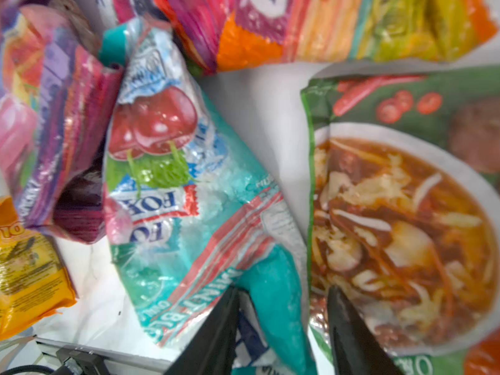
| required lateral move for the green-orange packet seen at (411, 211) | right |
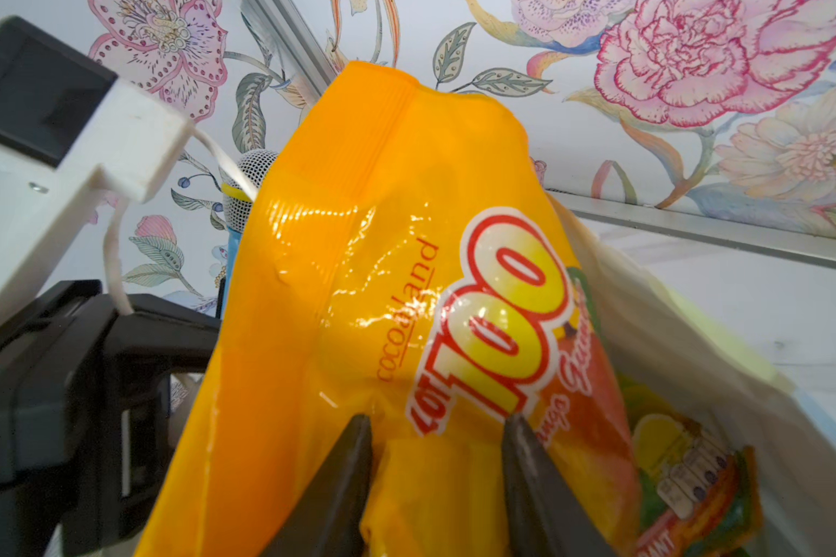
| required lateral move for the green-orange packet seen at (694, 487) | right |
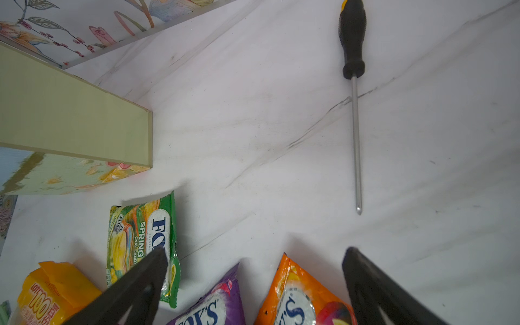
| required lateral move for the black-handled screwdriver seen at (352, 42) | right |
